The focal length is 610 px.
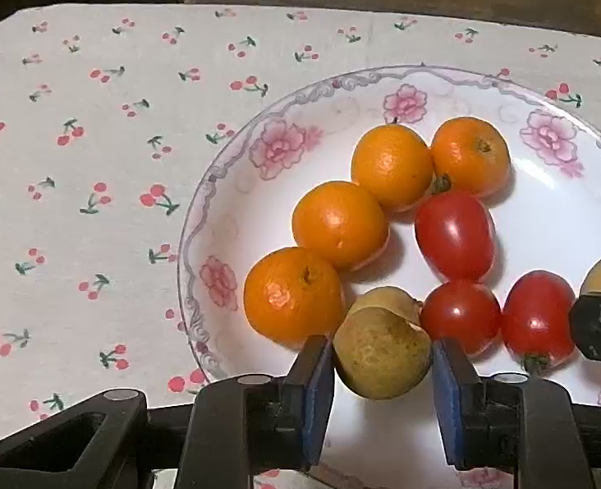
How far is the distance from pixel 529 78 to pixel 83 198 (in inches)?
8.98

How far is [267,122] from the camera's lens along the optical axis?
0.808ft

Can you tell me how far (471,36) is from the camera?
30.9 cm

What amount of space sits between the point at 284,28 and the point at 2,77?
0.167 meters

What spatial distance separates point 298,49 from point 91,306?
17.0cm

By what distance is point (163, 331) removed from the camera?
23.4 cm

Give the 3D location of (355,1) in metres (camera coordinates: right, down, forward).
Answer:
(0.031, -0.152, 0.363)

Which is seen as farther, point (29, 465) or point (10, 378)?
point (10, 378)

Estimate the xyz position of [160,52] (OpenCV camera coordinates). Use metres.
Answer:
(-0.079, -0.104, 0.321)

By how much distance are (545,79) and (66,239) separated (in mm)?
247

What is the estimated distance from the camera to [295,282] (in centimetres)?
20.3

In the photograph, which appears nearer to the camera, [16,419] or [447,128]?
[16,419]

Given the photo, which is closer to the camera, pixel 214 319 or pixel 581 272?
pixel 214 319

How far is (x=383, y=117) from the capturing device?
265mm

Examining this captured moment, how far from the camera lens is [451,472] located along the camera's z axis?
0.182m

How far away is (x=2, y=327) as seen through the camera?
233 millimetres

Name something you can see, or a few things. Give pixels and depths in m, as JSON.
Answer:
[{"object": "longan", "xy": [381, 352], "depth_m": 0.151}]

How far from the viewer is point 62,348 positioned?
0.750 feet
